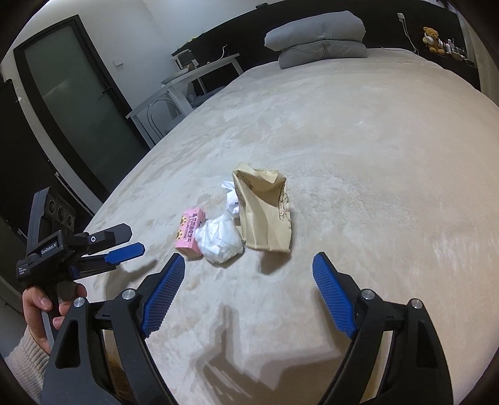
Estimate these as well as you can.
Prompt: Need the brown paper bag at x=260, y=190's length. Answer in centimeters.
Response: 7.5

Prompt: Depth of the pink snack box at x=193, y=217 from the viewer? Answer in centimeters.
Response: 25.1

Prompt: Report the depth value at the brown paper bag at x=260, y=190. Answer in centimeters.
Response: 18.1

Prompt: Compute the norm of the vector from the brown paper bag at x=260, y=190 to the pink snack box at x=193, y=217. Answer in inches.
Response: 4.5

